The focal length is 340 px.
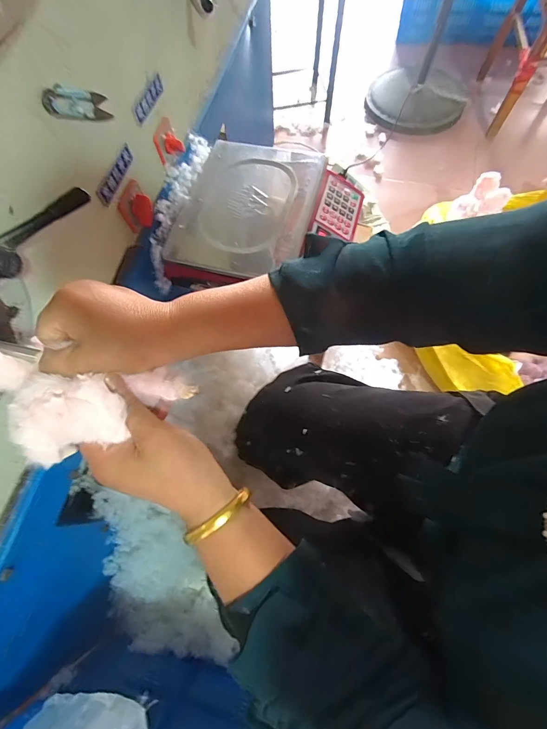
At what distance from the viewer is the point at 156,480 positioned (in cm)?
24.9

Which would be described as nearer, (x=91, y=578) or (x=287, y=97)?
(x=91, y=578)

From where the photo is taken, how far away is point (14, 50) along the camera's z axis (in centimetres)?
31.2

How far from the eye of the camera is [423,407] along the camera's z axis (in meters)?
0.434

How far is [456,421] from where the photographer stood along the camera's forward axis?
412 millimetres

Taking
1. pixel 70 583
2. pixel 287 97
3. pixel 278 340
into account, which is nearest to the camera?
pixel 278 340

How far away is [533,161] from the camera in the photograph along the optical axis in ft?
4.961

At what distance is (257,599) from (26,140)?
48.2 centimetres

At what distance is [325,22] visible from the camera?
1198 millimetres

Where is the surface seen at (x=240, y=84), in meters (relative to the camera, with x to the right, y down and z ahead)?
(-0.115, -0.971, 1.163)

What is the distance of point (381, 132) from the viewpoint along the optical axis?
4.644 feet

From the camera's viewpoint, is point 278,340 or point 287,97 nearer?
point 278,340

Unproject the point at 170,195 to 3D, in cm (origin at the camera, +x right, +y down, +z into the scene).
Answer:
(-18.3, -29.9, 59.4)

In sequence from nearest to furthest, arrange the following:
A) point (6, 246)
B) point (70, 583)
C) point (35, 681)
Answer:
1. point (6, 246)
2. point (35, 681)
3. point (70, 583)

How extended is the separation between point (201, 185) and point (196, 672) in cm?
94.8

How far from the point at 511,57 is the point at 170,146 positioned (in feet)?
6.362

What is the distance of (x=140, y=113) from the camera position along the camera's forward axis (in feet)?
1.674

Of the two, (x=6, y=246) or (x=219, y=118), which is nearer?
(x=6, y=246)

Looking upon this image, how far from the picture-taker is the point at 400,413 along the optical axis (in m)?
0.431

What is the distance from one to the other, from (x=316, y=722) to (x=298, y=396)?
300 millimetres

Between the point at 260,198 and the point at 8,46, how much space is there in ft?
1.195

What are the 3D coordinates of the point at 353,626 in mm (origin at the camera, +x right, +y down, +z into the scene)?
(57, 186, 238)

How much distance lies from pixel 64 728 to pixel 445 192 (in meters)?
1.723
